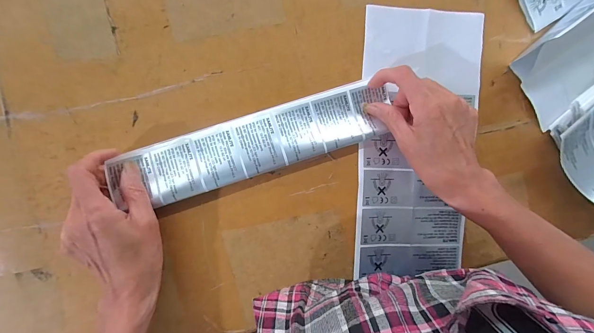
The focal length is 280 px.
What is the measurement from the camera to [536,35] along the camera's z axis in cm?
31.5

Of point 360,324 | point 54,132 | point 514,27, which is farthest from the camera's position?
point 514,27

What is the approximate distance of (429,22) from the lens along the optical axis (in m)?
0.298

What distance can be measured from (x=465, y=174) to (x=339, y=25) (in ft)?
0.625

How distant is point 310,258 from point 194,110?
197mm

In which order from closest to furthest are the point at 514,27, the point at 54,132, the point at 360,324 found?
the point at 360,324 → the point at 54,132 → the point at 514,27

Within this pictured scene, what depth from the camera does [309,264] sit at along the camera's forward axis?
30.9 cm

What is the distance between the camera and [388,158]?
311 millimetres

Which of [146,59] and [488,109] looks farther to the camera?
[488,109]

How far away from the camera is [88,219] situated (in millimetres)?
221

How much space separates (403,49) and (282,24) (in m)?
0.128

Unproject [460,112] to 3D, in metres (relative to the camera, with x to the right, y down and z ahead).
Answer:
(0.144, -0.048, 0.251)

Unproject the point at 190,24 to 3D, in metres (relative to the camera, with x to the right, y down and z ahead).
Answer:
(-0.104, -0.138, 0.276)

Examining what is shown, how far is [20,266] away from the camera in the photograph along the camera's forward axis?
27.7 cm

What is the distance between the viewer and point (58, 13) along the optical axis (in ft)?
0.855

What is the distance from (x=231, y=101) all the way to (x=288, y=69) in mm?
67

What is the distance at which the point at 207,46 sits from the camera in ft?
0.918

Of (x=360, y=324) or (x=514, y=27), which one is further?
(x=514, y=27)

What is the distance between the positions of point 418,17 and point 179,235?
0.336 m

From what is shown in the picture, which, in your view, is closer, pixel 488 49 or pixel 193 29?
pixel 193 29

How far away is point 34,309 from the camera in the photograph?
0.920ft

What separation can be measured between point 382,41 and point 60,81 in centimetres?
31.5

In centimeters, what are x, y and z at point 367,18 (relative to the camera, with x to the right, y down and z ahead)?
(7.3, -15.3, 29.3)
